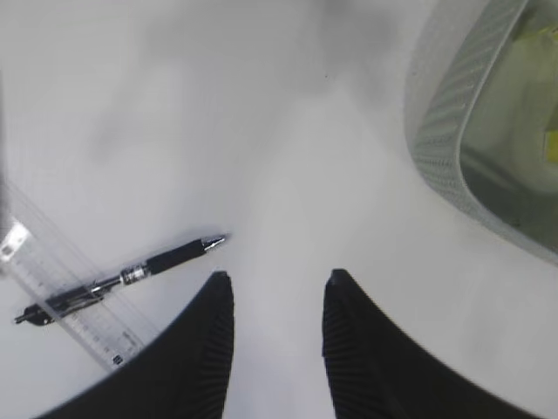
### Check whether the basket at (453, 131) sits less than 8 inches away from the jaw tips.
Yes

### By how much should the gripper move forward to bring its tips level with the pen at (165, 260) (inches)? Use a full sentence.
Counting only the direction the gripper points, the pen at (165, 260) is ahead of the jaw tips by 5.6 inches.

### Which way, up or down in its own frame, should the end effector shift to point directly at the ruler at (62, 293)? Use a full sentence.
To aim directly at the ruler at (62, 293), the end effector must shift, in its own frame, down.

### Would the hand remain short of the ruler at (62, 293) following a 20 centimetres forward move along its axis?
No

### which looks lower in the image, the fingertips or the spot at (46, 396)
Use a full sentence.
The spot at (46, 396) is lower in the image.

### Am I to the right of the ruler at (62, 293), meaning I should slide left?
Yes

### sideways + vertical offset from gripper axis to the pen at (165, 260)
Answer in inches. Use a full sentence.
The in-plane displacement from the gripper axis to the pen at (165, 260) amounts to 2.8 inches left and 3.3 inches down.

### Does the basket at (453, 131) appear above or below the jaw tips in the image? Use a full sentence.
In the image, the basket at (453, 131) is above the jaw tips.

